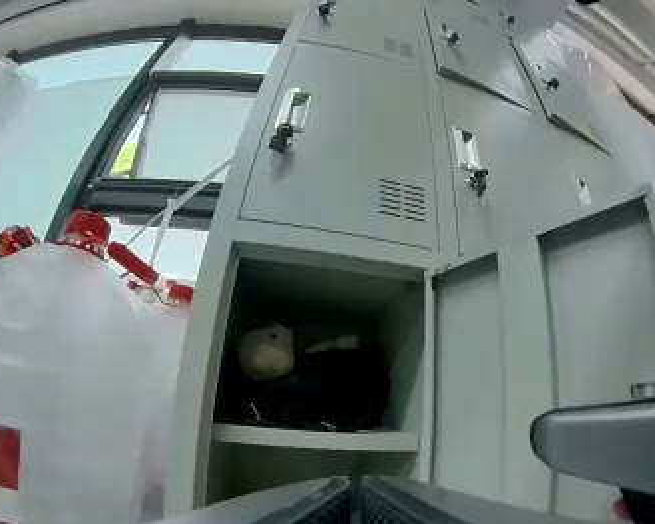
Estimate the camera's range to the point at x=170, y=132.
149.8 centimeters.
Estimate the camera's range to the point at x=566, y=228.
23.0 centimeters.
Estimate the camera's range to the shelf at x=317, y=439.
31.2 centimeters.
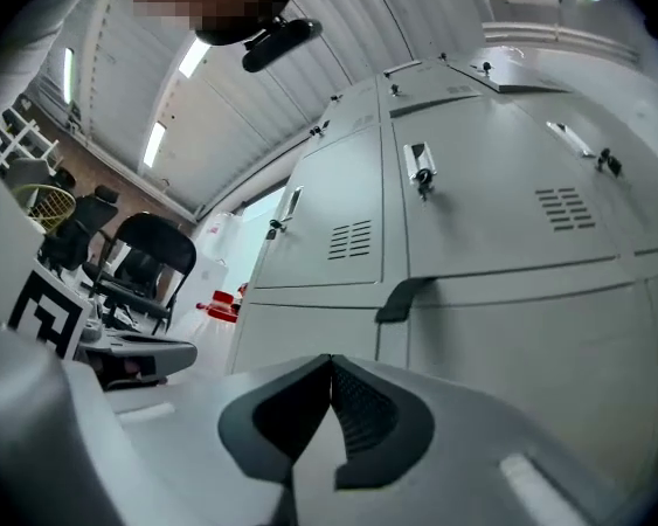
Estimate the camera's range to the point at x=244, y=163.
261.9 centimeters.
Estimate the camera's range to the point at x=247, y=115.
187.2 centimeters.
Estimate the camera's range to the point at x=304, y=174.
45.7 centimeters.
